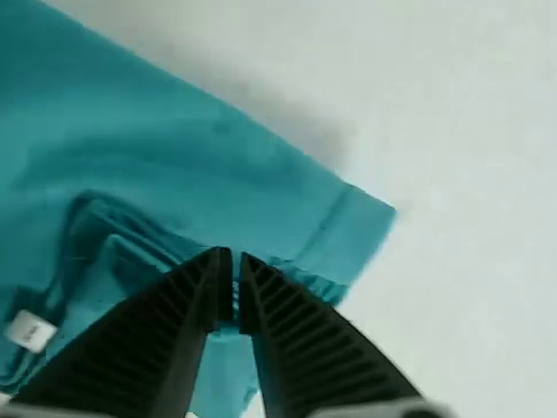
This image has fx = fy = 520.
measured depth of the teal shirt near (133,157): 196 mm
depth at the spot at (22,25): 184 mm
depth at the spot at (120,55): 189 mm
